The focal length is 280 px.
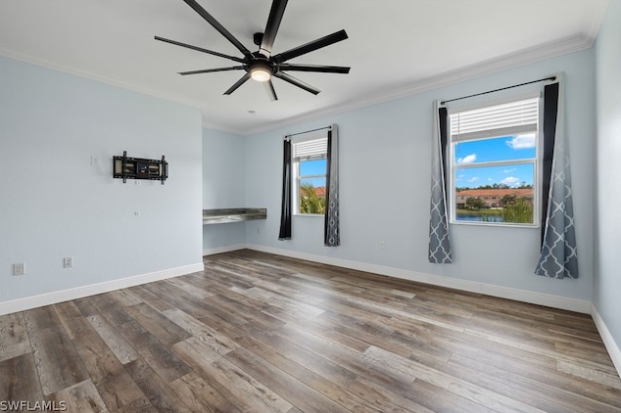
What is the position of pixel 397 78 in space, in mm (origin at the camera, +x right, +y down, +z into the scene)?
(1142, -1680, 3650)

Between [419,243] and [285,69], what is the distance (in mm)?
2833

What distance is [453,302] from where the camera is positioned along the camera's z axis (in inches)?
124

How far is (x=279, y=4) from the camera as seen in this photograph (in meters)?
1.79

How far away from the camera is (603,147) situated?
2354 millimetres

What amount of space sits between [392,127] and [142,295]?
4076mm

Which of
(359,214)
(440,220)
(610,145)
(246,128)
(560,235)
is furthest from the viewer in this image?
(246,128)

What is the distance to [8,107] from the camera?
2.90 metres

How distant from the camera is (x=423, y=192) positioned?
3.85 metres

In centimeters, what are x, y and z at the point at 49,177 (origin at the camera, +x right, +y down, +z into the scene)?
(-296, -33, 315)

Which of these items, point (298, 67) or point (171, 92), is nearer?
point (298, 67)

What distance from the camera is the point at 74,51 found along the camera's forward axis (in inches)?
116

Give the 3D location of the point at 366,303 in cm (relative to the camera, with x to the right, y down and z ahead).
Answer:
(64, 110, 313)

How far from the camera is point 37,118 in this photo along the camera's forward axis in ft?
10.1

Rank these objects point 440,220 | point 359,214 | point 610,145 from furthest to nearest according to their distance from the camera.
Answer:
point 359,214
point 440,220
point 610,145

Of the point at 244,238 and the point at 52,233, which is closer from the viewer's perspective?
the point at 52,233

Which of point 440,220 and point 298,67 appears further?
point 440,220

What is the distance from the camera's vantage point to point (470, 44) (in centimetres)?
284

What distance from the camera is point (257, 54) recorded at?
2.44m

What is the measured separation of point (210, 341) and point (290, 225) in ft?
11.2

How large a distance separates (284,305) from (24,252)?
2868 millimetres

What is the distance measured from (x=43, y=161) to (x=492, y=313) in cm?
513

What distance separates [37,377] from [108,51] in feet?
9.89
